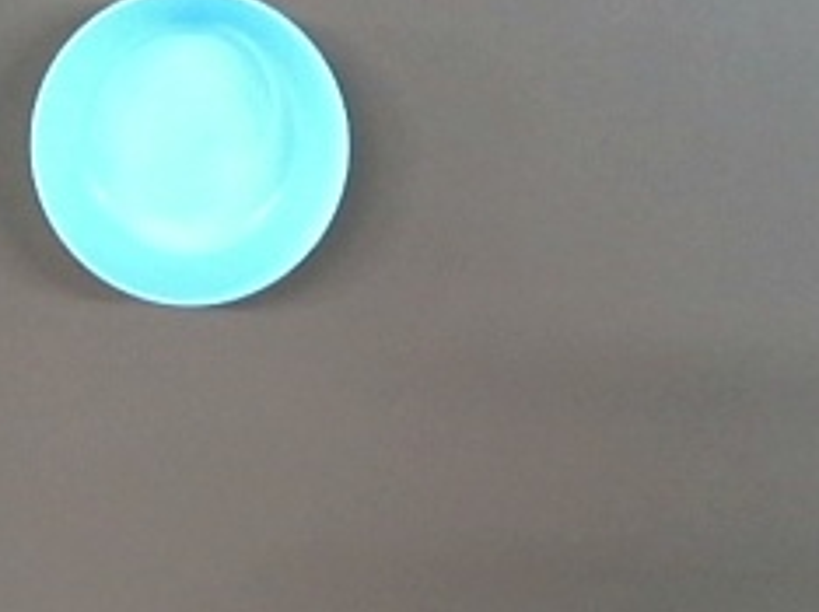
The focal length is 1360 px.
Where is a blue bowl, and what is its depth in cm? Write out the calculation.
Pixel: (187, 148)
Endpoints: (29, 145), (351, 145)
Size in the image = 351 − 29 = 322 px
True size ≈ 12.5 cm
Depth = focal length × true size ÷ size in the image = 1360 × 12.5 ÷ 322 = 52.8 cm
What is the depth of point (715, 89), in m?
0.555
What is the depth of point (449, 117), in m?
0.556
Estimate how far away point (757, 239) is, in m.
0.574
